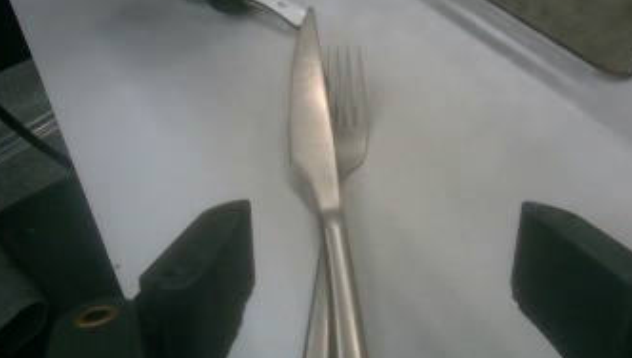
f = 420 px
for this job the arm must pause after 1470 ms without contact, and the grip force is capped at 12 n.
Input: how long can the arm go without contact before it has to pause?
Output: 1470 ms
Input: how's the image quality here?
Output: a bit dim, soft and grainy
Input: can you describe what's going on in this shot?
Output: a silver knife is lying across a silver fork on a pale, whitish surface, with two dark gripper fingers spread apart on either side. part of another silver and dark object shows at the top edge, and the corner of something greyish and tray-like is at the top right.
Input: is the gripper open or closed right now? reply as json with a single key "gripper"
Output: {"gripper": "open"}
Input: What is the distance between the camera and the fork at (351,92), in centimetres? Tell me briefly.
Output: The fork at (351,92) sits about 22.5 cm away.
